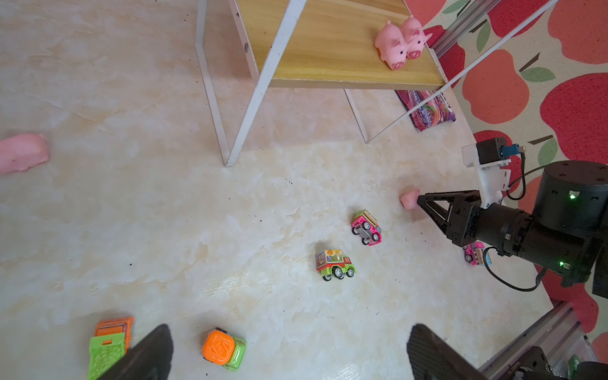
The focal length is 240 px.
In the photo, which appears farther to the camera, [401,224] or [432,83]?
[401,224]

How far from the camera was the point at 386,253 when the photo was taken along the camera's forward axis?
0.422m

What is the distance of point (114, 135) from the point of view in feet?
0.964

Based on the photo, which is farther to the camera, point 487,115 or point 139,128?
point 487,115

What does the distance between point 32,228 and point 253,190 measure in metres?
0.236

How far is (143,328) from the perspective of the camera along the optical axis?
24.4cm

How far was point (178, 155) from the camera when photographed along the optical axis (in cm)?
32.1

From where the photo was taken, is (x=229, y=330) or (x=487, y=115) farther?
(x=487, y=115)

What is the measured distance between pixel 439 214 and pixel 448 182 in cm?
16.7

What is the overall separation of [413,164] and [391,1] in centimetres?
28.5

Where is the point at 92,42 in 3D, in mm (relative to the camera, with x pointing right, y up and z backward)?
(-287, 187, -320)

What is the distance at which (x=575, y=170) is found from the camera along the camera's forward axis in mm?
288

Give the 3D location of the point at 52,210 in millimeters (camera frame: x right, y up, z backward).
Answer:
(-265, -20, -243)

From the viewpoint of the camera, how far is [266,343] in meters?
0.291

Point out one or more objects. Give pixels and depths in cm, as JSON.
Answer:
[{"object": "green car", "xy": [106, 356], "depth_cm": 20.4}]

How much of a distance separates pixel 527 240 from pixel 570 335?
0.463 m

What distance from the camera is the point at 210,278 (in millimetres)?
288

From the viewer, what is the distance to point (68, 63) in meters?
0.298
